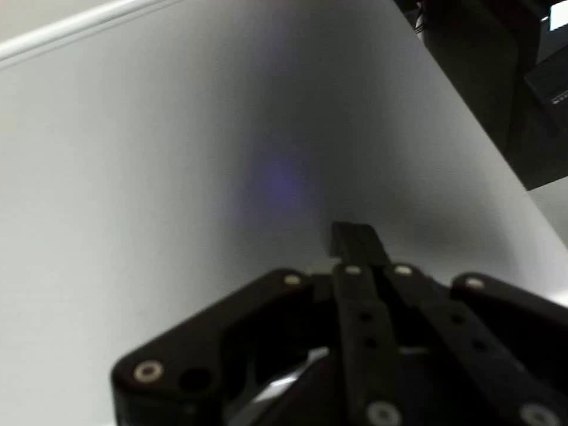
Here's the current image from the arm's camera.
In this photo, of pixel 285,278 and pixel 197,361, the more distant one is pixel 285,278.
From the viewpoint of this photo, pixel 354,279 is 12.4 centimetres away.
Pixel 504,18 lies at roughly 72.9 centimetres from the camera.
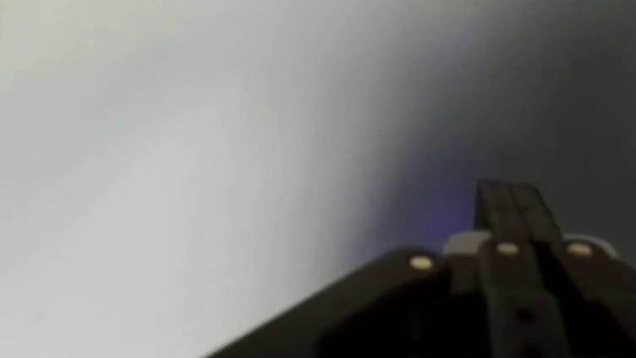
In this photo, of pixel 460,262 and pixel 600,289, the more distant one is pixel 460,262.
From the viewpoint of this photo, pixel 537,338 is 9.0 centimetres away.
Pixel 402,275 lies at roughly 11.5 centimetres from the camera.
